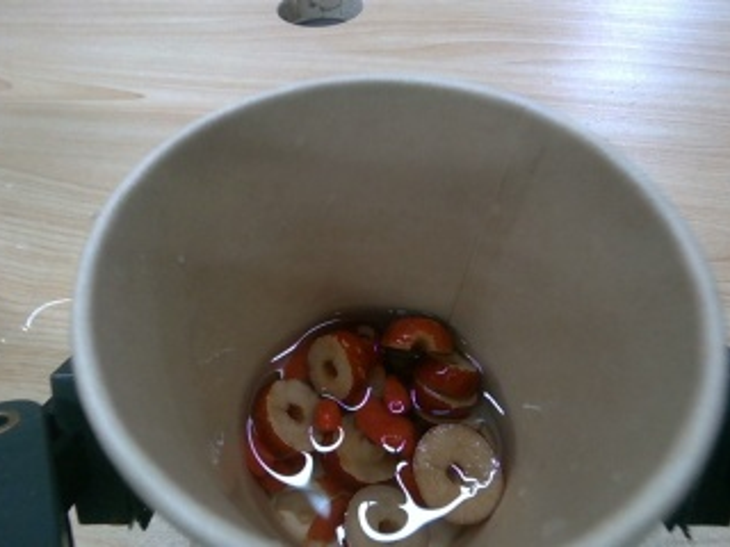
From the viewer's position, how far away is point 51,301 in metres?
0.155

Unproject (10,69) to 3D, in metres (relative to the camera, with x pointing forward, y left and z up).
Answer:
(0.247, 0.185, 0.106)

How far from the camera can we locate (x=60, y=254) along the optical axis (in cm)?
16.7

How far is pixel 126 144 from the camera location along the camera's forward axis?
206mm

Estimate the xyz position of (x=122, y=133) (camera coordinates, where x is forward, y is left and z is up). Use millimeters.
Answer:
(211, 106, 61)

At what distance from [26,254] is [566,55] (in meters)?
0.254

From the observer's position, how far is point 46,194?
18.6 centimetres

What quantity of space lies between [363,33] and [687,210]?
178 millimetres

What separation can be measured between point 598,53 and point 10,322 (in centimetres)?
27.7

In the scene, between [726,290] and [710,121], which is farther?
[710,121]

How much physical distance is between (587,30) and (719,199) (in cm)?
12.9

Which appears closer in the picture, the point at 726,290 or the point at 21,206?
the point at 726,290

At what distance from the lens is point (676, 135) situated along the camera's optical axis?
0.207 m

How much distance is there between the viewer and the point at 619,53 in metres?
0.249

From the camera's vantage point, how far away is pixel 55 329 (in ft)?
0.486

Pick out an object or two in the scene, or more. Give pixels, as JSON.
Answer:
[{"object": "paper cup", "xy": [395, 317]}]

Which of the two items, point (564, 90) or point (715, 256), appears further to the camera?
point (564, 90)

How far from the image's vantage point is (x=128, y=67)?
24.6cm
